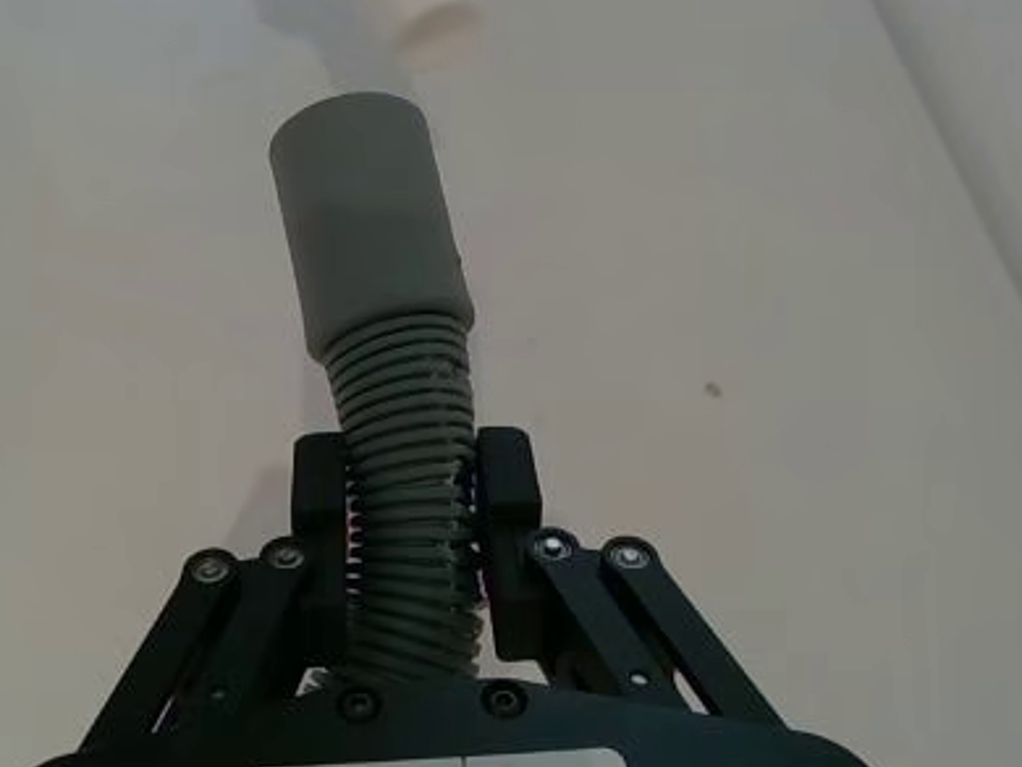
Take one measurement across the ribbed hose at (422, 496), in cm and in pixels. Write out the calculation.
Physical size ≈ 1.8 cm
Opposite edges: (352, 500), (468, 495)
Size in pixels = √((468 - 352)² + (500 - 495)²) = 116 px
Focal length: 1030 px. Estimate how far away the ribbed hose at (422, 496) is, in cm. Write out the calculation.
Depth = focal length · physical size / size in pixels = 1030 · 1.8 / 116 = 16.0 cm
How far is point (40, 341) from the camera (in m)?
0.261
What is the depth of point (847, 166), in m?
0.355
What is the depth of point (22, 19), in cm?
29.6
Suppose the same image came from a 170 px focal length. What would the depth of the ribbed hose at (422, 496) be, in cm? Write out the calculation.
Depth = focal length · physical size / size in pixels = 170 · 1.8 / 116 = 2.6 cm
